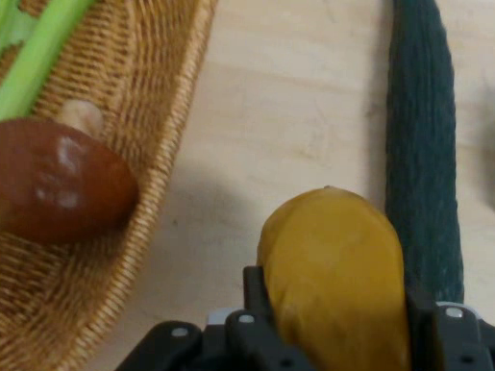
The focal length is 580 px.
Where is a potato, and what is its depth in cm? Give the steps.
Position in the image: (335, 282)
Endpoints: (267, 293), (403, 282)
Size in pixels = √((403 - 267)² + (293 - 282)²) = 136 px
Physical size ≈ 3.9 cm
Distance from the camera = focal length · physical size / size in pixels = 580 · 3.9 / 136 = 16.6 cm
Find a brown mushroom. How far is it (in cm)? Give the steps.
Position in the image: (48, 177)
Endpoints: (35, 118), (72, 242)
Size in pixels = √((72 - 35)² + (242 - 118)²) = 129 px
Physical size ≈ 5.7 cm
Distance from the camera = focal length · physical size / size in pixels = 580 · 5.7 / 129 = 25.6 cm
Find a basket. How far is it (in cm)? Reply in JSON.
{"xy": [131, 259], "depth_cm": 24.7}
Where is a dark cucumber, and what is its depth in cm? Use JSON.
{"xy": [422, 134], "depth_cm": 30.9}
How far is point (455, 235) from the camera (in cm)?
29.7
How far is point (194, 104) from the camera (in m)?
0.33
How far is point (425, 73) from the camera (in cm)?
32.1
